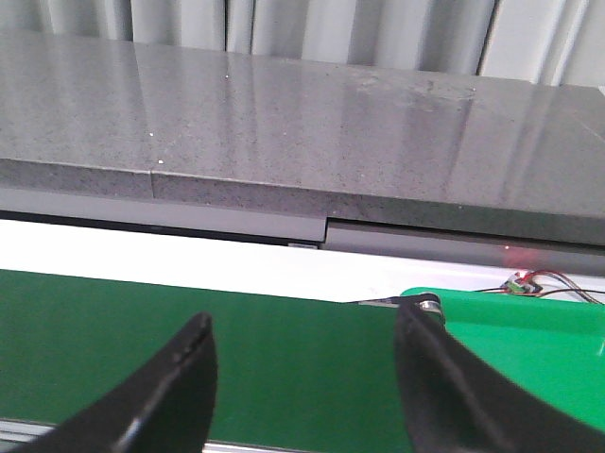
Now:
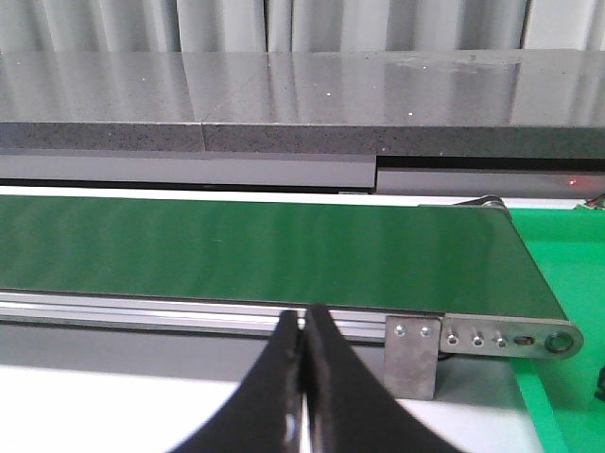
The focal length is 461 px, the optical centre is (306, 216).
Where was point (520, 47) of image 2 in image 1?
[477, 71]
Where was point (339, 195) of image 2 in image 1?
[289, 249]
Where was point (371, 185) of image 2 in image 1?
[321, 239]
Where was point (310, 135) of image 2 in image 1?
[262, 193]
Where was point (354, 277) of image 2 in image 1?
[291, 406]
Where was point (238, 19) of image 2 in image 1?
[196, 14]
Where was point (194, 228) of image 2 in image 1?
[137, 325]
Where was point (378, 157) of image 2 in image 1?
[329, 218]
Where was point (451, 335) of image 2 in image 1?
out of view
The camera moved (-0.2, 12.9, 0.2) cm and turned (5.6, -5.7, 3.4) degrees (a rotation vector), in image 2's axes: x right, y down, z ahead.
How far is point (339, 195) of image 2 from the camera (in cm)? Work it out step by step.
Same point in image 1: (289, 249)
Lens distortion: small
Corrected for the turn = (289, 249) rotated by (-5.6, 5.7, -3.4) degrees = (338, 294)
Parallax in y = 294 - 195 = 99 px
Pixels from centre = 294 - 216 = 78 px
Depth = (focal length × move down - pixels from centre × move ahead) / parallax = (461 × 12.9 - 78 × 0.2) / 99 = (5946.9 - 15.6) / 99 = 5931.3 / 99 = 59.9 cm
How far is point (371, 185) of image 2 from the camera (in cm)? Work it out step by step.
Same point in image 1: (321, 239)
Lens distortion: small
Corrected for the turn = (321, 239) rotated by (-5.6, 5.7, -3.4) degrees = (370, 283)
Parallax in y = 283 - 185 = 98 px
Pixels from centre = 283 - 216 = 67 px
Depth = (focal length × move down - pixels from centre × move ahead) / parallax = (461 × 12.9 - 67 × 0.2) / 98 = (5946.9 - 13.4) / 98 = 5933.5 / 98 = 60.5 cm
